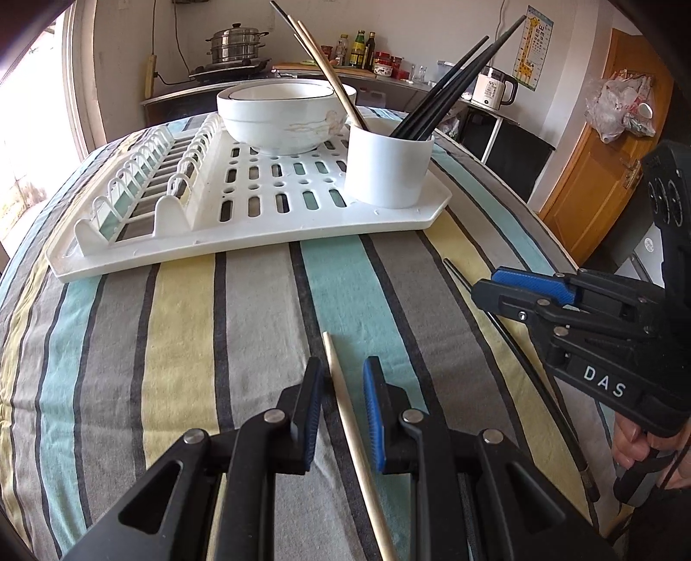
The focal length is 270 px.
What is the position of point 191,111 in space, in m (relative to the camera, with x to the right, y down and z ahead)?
(-0.738, -0.907, 0.910)

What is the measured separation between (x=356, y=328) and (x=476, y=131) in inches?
65.90

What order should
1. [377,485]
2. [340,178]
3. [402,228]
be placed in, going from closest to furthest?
1. [377,485]
2. [402,228]
3. [340,178]

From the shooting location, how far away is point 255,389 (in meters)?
0.119

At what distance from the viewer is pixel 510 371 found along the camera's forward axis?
0.140m

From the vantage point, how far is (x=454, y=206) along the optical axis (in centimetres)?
24.5

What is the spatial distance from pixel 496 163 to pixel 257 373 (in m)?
1.881

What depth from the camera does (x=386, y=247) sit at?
190mm

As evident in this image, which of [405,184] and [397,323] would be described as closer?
[397,323]

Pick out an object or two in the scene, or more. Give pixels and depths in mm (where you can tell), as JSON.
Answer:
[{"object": "white drying rack", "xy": [268, 224], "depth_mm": 175}, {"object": "white utensil cup", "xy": [387, 164], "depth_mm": 172}, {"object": "wooden chopstick", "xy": [346, 410], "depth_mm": 116}, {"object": "kettle", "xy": [492, 88]}]

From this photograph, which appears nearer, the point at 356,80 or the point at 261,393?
the point at 261,393

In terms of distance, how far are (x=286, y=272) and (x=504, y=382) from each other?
0.503 feet

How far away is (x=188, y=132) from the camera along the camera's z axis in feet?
0.969

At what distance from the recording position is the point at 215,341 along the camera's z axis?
130 millimetres

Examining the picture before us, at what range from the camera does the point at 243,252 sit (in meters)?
0.170

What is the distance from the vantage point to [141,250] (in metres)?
0.145

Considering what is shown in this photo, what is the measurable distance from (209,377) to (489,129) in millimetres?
1628

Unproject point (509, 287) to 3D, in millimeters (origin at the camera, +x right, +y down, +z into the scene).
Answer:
(92, -5, 125)
